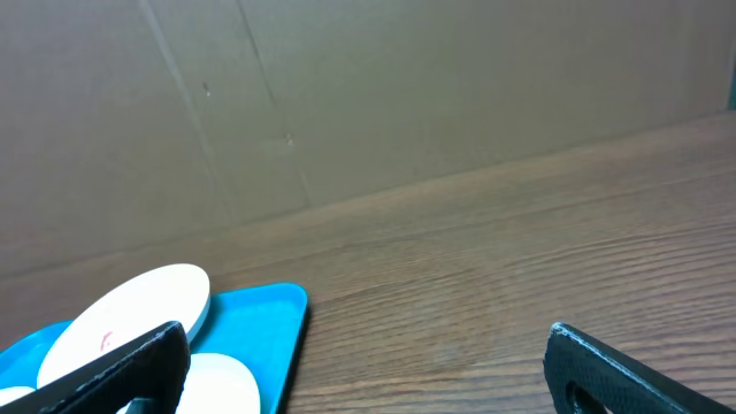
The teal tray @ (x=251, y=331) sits 39 cm from the camera.
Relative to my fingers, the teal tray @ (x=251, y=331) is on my left.
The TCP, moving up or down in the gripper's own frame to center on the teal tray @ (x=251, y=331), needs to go 21 cm down.
